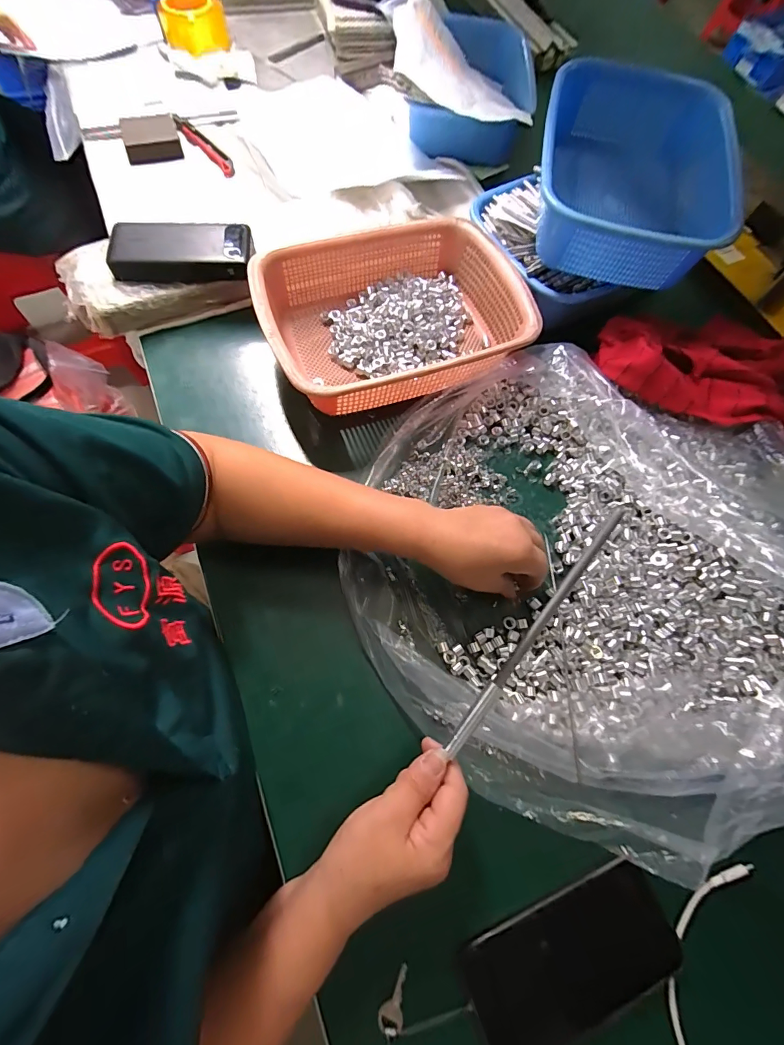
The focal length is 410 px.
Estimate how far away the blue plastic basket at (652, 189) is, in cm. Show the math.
Edges: (639, 66), (639, 289)
Real size ≈ 26.4 cm
Size in pixels = 289 − 66 = 223 px
Depth = focal length × real size / size in pixels = 410 × 26.4 / 223 = 48.5 cm
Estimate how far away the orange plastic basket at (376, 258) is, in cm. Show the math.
Edges: (268, 345), (524, 282)
Real size ≈ 30.3 cm
Size in pixels = √((524 − 268)² + (345 − 282)²) = 264 px
Depth = focal length × real size / size in pixels = 410 × 30.3 / 264 = 47.1 cm
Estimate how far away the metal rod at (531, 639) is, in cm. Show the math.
Edges: (620, 506), (446, 759)
Real size ≈ 22.2 cm
Size in pixels = √((620 − 446)² + (759 − 506)²) = 307 px
Depth = focal length × real size / size in pixels = 410 × 22.2 / 307 = 29.6 cm
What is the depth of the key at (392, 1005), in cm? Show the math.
Edges: (401, 964), (396, 1039)
Real size ≈ 5.5 cm
Size in pixels = √((401 − 396)² + (1039 − 964)²) = 75 px
Depth = focal length × real size / size in pixels = 410 × 5.5 / 75 = 30.1 cm
